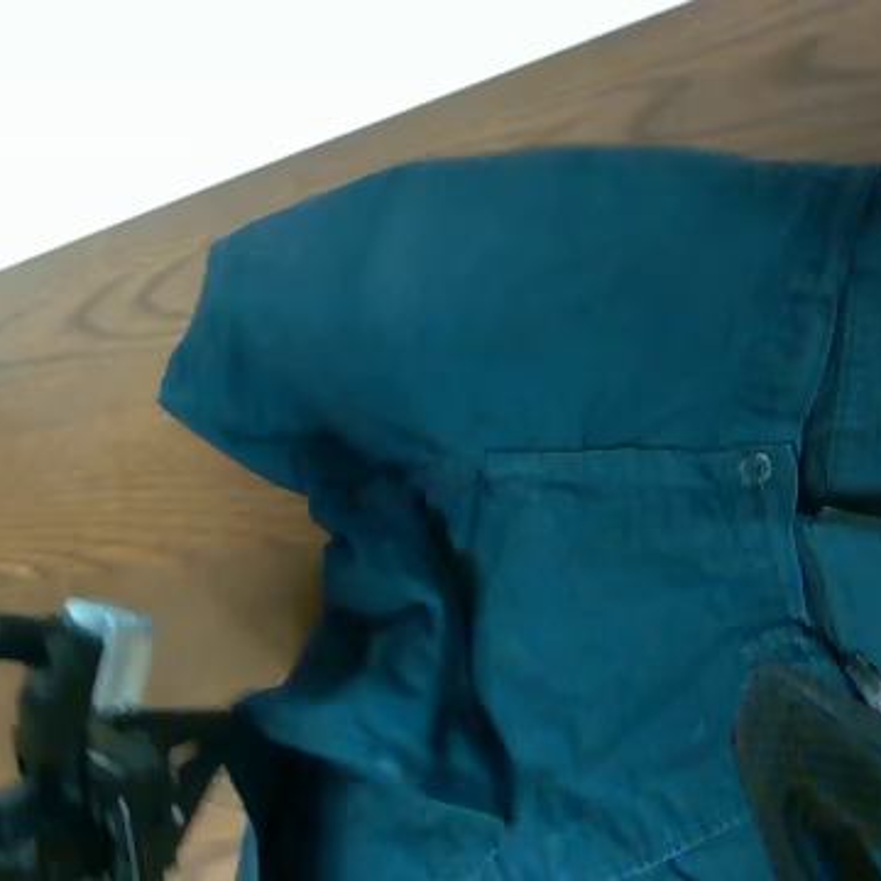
Q: To get my fingers lined up with the navy fabric at (561,353), which way and how far do I move sideways?
A) 5.5in left
B) 5.5in right
A: B
Q: How far forward of the tool tip is the navy fabric at (561,353), along the tool axis?
A) 16.3in
B) 8.0in
A: A
